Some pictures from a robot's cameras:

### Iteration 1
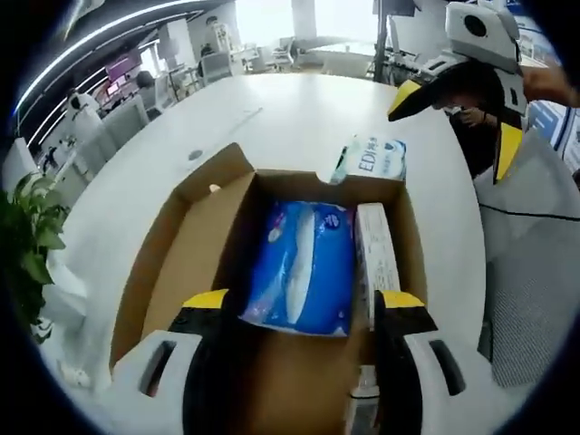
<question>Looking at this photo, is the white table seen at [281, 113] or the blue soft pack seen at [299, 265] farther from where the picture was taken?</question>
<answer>The white table</answer>
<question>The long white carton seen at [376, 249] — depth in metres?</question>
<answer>About 0.156m</answer>

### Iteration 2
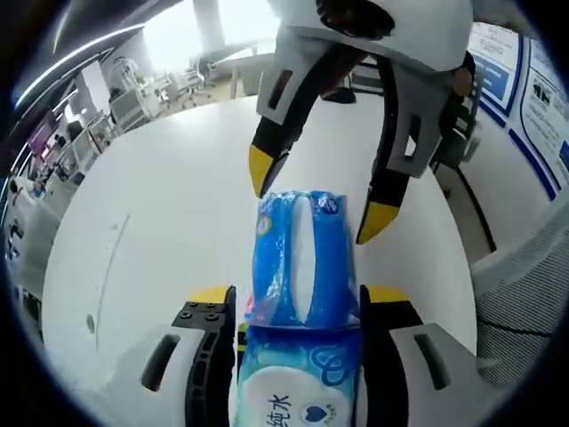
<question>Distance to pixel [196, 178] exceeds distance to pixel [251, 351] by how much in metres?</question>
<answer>About 0.190m</answer>
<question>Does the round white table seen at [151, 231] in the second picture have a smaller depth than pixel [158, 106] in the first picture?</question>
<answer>Yes</answer>

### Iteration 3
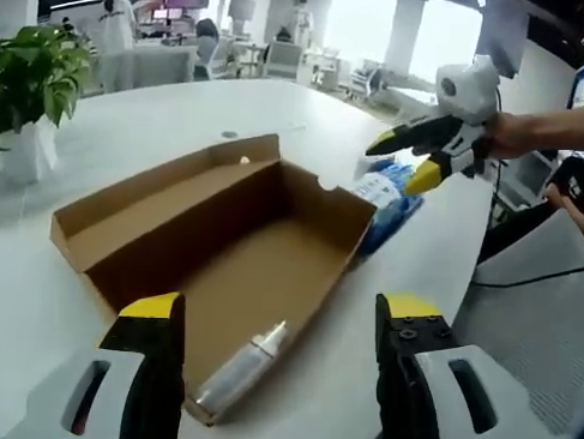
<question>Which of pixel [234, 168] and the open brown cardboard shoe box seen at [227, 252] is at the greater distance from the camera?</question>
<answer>Pixel [234, 168]</answer>
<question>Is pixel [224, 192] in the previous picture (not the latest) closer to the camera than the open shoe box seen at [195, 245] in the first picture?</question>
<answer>No</answer>
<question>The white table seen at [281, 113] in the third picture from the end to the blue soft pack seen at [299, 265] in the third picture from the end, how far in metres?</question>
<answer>About 0.426m</answer>
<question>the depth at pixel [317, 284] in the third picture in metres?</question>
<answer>About 0.307m</answer>
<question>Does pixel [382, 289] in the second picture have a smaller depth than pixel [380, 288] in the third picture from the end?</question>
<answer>Yes</answer>
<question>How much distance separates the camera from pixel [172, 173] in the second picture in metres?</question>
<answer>About 0.315m</answer>
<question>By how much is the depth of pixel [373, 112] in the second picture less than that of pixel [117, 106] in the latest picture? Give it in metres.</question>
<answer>0.233m</answer>
